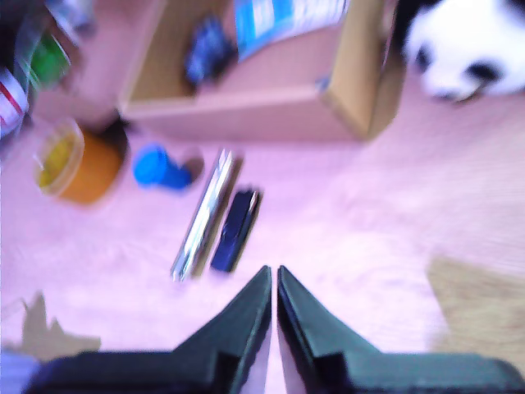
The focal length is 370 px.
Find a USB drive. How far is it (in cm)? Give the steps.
Pixel: (241, 215)
Opposite edges: (220, 270), (251, 189)
Apparent span = √((251 − 220)² + (270 − 189)²) = 87 px
Actual span ≈ 6.6 cm
Depth = focal length × actual span / apparent span = 370 × 6.6 / 87 = 28.1 cm
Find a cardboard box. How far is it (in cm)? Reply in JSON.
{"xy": [326, 84], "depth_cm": 20.3}
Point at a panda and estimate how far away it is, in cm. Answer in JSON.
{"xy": [463, 44], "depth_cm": 19.9}
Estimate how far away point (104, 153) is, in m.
0.40
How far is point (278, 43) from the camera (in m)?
0.34
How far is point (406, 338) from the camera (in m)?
0.21
